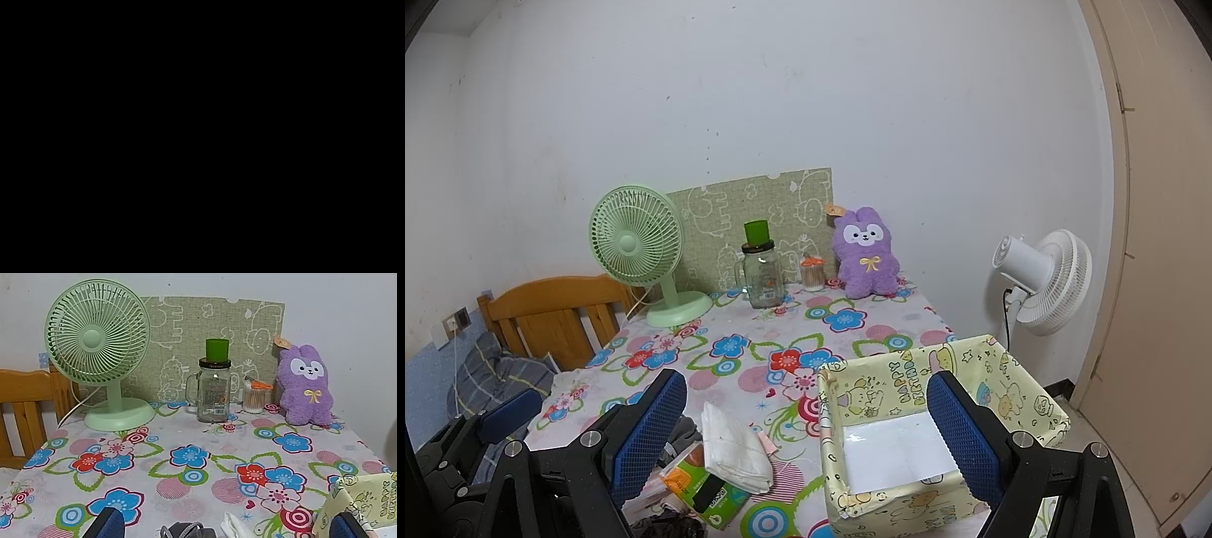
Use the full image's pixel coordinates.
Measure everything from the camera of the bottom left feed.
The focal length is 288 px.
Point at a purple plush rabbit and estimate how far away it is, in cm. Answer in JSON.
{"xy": [305, 385], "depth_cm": 67.7}
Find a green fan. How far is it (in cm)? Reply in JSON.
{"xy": [101, 353], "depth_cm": 49.7}
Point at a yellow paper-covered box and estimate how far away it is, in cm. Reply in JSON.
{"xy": [394, 526], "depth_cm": 35.0}
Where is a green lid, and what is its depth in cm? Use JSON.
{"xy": [217, 351], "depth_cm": 61.7}
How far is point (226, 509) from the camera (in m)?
0.403
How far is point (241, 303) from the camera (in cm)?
69.9
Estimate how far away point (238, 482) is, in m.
0.462
